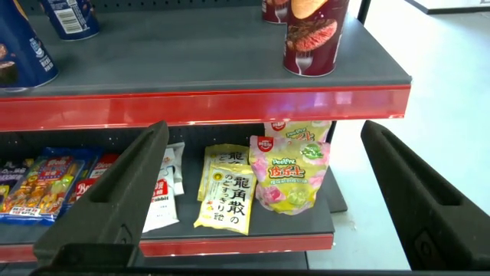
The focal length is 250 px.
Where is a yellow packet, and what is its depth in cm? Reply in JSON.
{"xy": [234, 188], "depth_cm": 65.6}
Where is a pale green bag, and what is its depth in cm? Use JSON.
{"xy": [295, 172], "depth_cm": 55.4}
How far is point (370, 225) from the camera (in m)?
1.117
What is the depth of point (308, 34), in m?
0.261
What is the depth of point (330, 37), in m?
0.259
